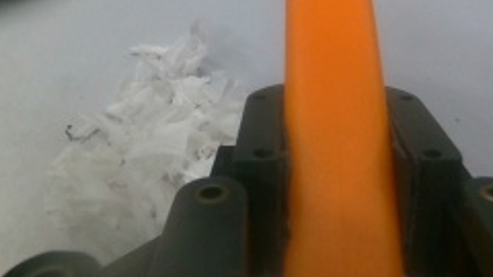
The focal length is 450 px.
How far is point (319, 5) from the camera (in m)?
0.107
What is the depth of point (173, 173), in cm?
19.9
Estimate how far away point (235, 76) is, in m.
0.239
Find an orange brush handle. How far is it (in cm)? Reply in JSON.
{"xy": [344, 265], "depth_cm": 7.7}
